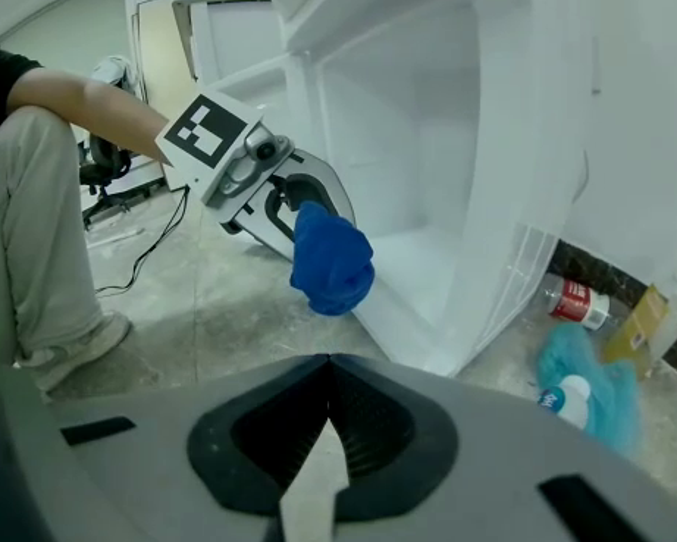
**Question:** Could you estimate how far the open dispenser cabinet @ (432, 115) is from the camera?
A: 29.2cm
B: 50.1cm
C: 86.0cm
**Answer:** A

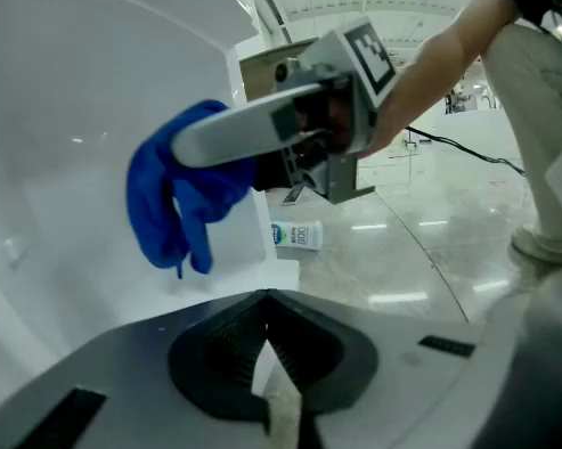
**Question:** Could you estimate how far the spot at (233, 47) is from the camera?
A: 15.3cm
B: 8.1cm
C: 2.2cm
D: 4.3cm
**Answer:** A

